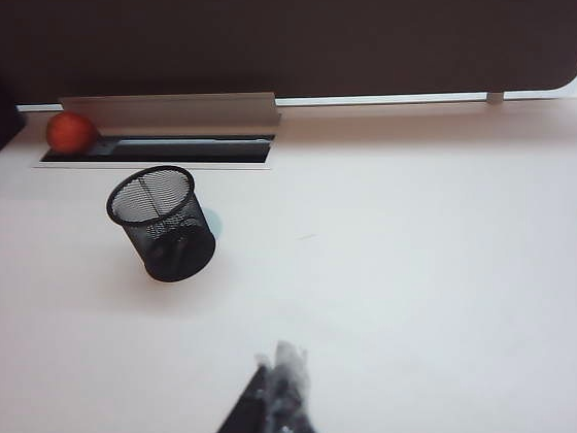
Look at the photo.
For a narrow frame that holds only half the photo, left or right, which half should go in so the black basket seen at (x=154, y=204) is excluded?
a. right b. left
a

Where, right or left, would the orange ball be in a left-right mirrored copy of the picture?
a. right b. left
a

